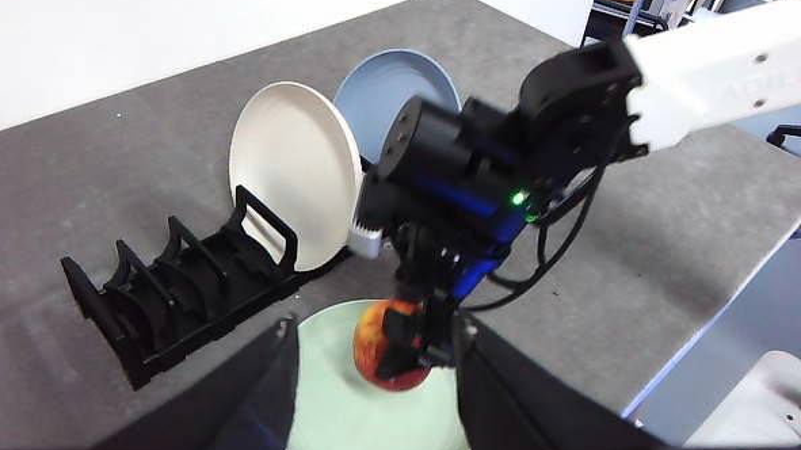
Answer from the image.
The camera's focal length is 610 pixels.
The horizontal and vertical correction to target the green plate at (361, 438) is 0.6 inches to the left and 12.2 inches down.
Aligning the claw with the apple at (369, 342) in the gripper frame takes 0.3 inches to the left and 8.6 inches down.
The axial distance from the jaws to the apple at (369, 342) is 13.3 inches.
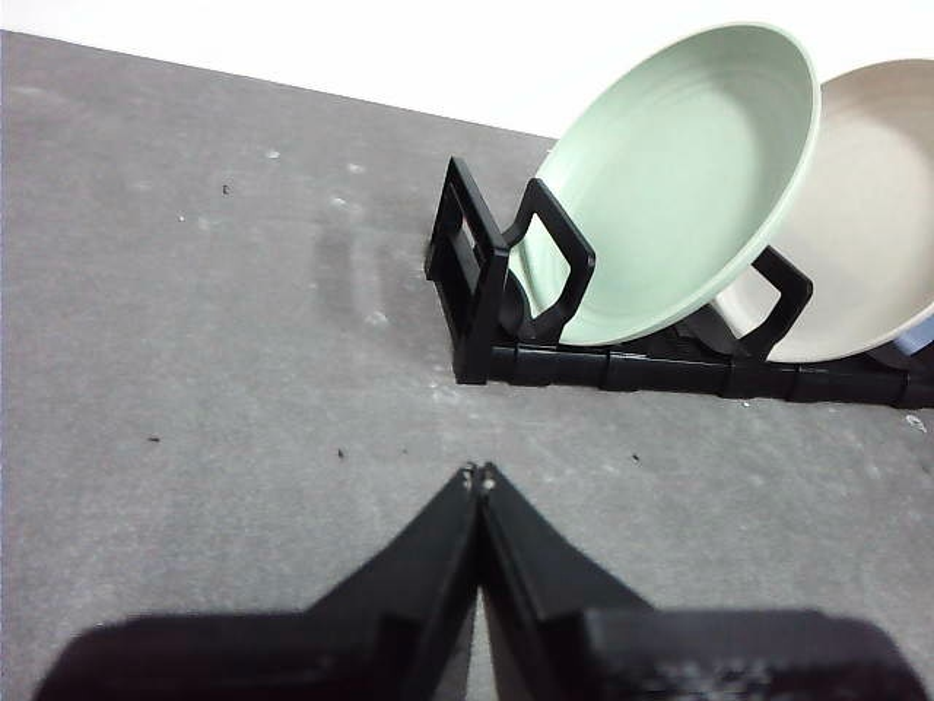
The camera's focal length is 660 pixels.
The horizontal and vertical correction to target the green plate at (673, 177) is 4.5 inches to the right and 1.2 inches up.
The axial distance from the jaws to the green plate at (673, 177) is 11.1 inches.
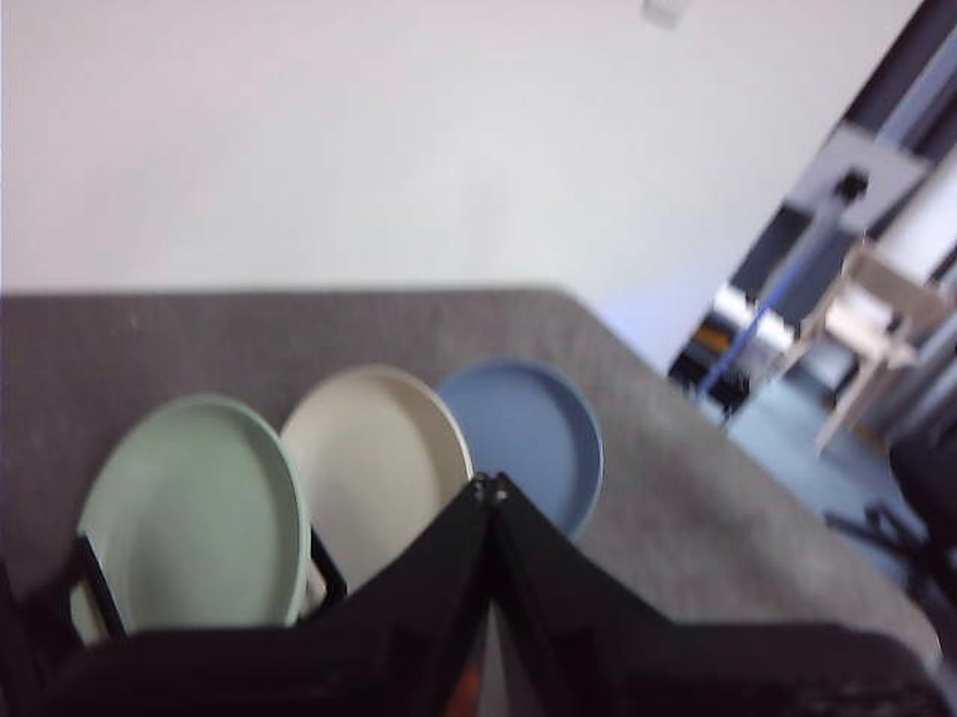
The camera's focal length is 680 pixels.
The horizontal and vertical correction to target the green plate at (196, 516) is 7.7 inches to the left and 7.3 inches down.
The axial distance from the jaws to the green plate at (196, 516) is 10.9 inches.
